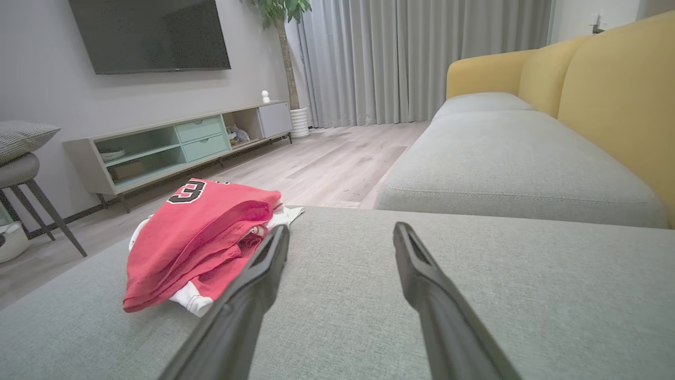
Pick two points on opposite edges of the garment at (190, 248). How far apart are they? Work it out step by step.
Real span: about 23.5 cm
Opposite edges: (136, 311), (246, 186)
Apparent span = sqrt((246 - 136)^2 + (311 - 186)^2) = 167 px
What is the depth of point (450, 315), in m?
0.066
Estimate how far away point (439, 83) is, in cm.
318.4
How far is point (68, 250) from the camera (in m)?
1.356
